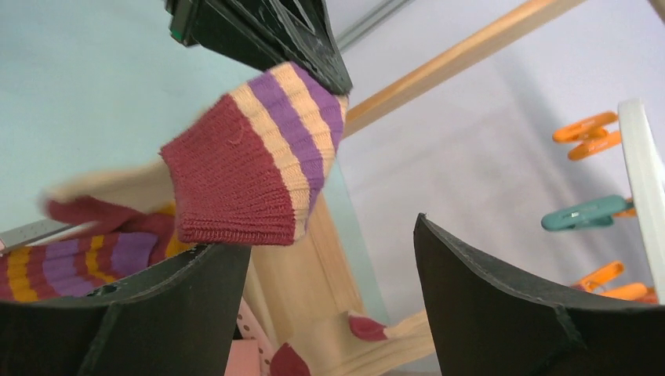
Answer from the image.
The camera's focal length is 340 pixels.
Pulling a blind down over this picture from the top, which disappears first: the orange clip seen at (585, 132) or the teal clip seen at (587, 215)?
The orange clip.
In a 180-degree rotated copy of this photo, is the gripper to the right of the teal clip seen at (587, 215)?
Yes.
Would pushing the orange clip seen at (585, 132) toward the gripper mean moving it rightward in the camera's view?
No.
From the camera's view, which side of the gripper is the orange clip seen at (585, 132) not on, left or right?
Left.
